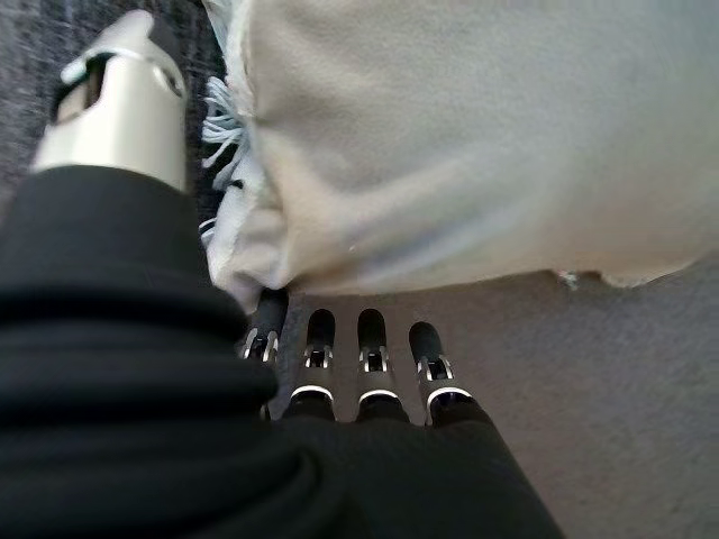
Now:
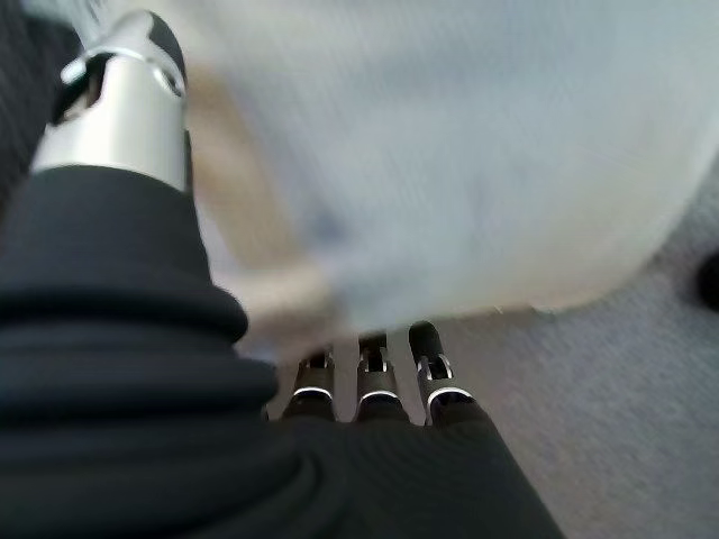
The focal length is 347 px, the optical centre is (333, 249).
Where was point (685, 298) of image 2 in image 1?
out of view
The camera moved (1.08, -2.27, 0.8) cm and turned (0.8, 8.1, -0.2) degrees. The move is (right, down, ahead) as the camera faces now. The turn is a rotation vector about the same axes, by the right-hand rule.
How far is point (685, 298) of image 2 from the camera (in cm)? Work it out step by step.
Match in image 1: out of view, so can't triangulate
Estimated depth ≈ 28.9 cm
